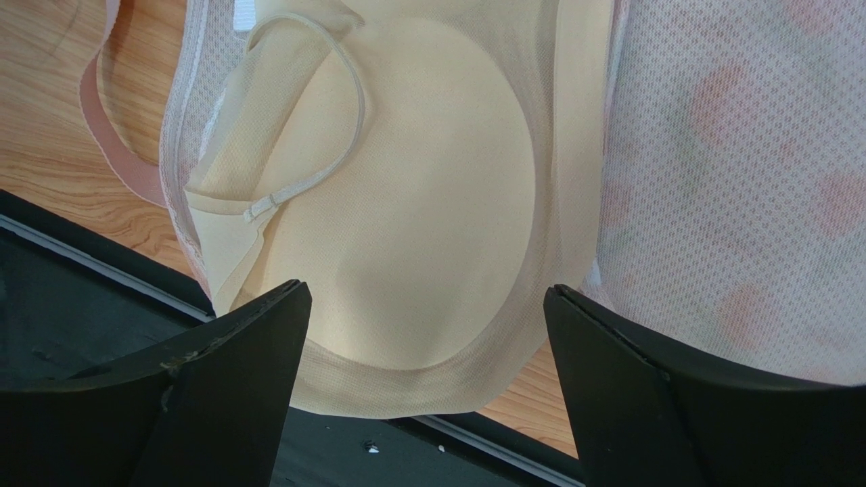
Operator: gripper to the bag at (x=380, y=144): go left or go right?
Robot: Left
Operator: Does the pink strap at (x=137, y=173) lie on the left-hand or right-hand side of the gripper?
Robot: Left
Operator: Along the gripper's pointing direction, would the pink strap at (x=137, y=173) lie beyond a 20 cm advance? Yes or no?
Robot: No
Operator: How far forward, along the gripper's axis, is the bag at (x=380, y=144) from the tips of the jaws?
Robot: ~4.9 cm
